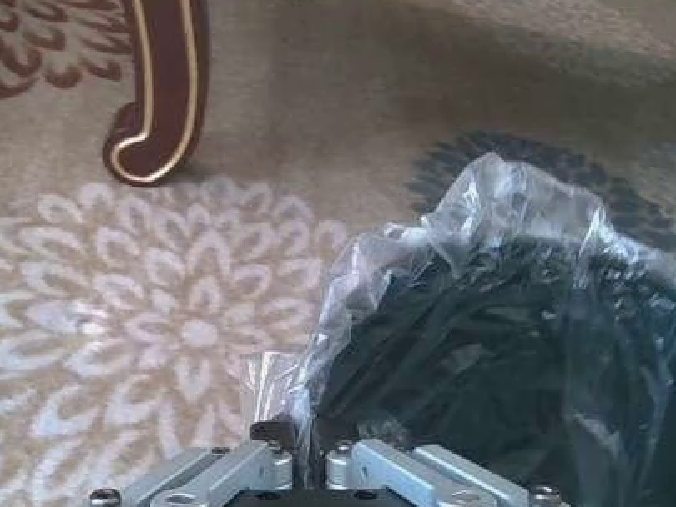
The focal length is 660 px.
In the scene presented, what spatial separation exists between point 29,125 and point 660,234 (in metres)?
0.760

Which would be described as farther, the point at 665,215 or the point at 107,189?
the point at 665,215

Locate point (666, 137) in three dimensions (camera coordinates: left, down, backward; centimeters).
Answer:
(-50.0, -17.6, -106.9)

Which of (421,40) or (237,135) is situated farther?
(421,40)

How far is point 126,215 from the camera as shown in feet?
2.055

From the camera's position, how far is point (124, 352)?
0.513 m

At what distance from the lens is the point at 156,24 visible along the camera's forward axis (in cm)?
55.2

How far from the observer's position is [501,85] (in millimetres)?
1056

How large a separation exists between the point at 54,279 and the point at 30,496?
19.9cm

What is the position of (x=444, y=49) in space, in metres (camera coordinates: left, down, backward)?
(-0.170, -0.331, -1.103)

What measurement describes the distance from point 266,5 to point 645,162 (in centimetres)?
61.2

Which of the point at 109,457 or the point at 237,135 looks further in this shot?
the point at 237,135

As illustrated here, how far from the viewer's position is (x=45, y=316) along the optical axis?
0.516 m

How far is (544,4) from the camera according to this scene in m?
1.380

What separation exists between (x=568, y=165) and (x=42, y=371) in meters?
0.726

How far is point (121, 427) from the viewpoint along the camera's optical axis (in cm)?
46.6

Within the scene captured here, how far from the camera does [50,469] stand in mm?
427

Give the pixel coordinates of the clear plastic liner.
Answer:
(464, 232)
